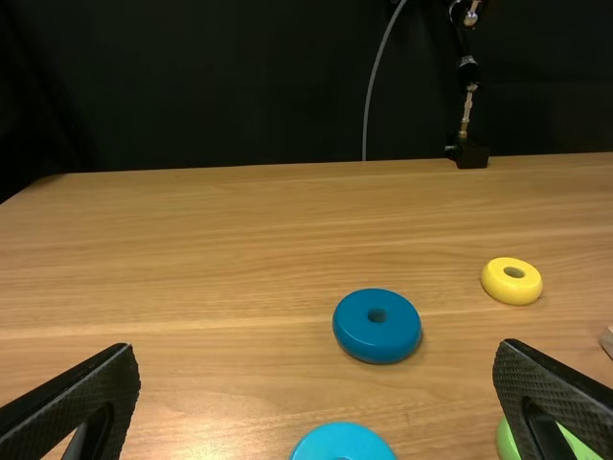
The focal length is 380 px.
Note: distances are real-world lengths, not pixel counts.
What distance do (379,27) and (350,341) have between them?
0.530m

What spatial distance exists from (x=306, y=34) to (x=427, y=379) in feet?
1.798

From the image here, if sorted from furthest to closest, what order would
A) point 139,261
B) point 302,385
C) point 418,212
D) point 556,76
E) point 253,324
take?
point 556,76 → point 418,212 → point 139,261 → point 253,324 → point 302,385

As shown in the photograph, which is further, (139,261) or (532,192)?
(532,192)

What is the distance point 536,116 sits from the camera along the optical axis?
687 millimetres

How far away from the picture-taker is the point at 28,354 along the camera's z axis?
0.284 m

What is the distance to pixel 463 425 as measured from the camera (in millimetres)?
227

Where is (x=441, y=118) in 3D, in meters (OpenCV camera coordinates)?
(0.238, -0.199, 0.677)

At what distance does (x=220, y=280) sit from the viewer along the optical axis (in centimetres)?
35.7

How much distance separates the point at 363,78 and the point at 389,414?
21.76 inches

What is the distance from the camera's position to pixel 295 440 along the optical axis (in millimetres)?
223

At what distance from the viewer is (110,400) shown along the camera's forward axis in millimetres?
70

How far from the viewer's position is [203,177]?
57.2cm

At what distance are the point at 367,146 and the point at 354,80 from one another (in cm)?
11.9

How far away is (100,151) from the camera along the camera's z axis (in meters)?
0.676

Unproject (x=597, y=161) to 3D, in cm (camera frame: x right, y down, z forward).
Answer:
(45.7, -10.6, 59.0)

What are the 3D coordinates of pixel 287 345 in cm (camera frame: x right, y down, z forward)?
(-1.7, 9.0, 28.6)

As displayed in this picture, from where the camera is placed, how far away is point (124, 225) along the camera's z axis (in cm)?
45.2

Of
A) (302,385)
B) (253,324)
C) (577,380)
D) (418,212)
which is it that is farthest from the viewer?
(418,212)

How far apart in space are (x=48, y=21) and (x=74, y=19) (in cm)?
3.9

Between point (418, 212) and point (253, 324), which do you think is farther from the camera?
point (418, 212)

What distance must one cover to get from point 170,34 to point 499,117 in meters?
0.588

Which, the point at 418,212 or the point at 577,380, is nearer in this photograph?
the point at 577,380
